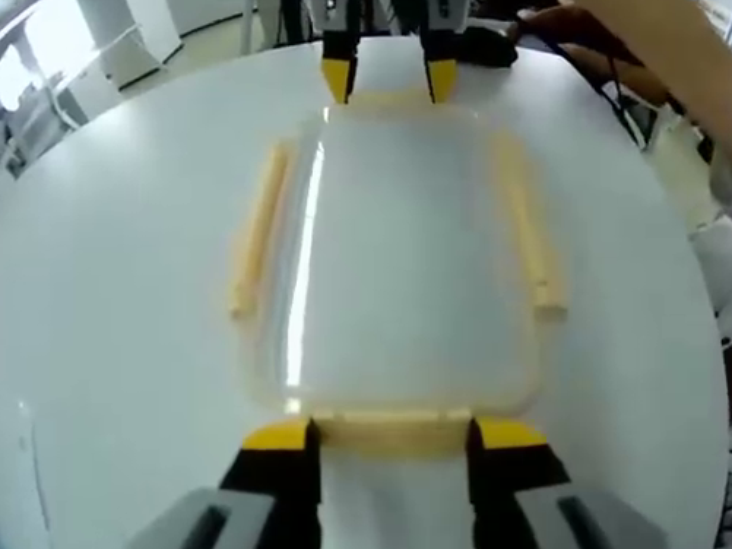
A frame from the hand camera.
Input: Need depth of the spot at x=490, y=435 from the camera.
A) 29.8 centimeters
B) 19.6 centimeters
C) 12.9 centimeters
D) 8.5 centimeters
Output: D)
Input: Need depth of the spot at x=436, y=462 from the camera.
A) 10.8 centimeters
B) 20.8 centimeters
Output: A)
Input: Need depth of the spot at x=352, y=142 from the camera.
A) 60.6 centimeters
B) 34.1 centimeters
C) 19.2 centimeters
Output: C)
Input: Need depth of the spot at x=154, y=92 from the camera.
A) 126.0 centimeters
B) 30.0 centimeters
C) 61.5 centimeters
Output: B)
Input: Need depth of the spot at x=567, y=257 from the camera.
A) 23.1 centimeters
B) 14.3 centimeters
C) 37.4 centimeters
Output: B)
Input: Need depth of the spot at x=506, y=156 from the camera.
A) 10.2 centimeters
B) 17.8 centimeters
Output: B)
